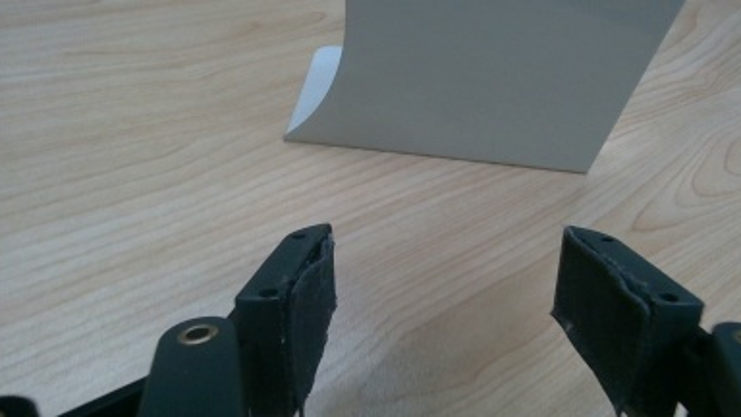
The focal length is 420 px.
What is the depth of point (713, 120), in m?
0.230
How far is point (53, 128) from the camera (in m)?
0.174
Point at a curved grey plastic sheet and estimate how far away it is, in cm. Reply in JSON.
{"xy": [491, 82], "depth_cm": 16.3}
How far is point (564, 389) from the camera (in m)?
0.124
